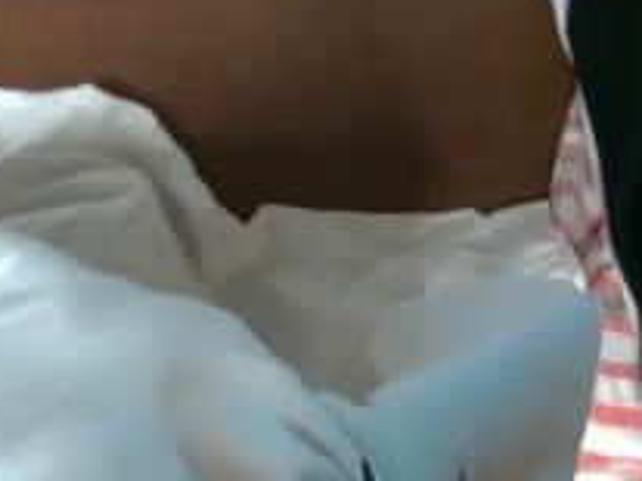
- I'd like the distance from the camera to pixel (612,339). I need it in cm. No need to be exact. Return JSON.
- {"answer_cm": 43}
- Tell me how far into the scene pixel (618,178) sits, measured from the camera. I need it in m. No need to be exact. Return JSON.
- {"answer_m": 0.45}
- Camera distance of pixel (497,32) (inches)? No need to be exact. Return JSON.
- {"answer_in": 19}
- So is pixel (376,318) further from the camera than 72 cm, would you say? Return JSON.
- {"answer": false}
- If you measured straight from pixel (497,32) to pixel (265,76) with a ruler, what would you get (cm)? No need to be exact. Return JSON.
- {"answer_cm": 12}
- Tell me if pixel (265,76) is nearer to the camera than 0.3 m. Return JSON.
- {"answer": false}
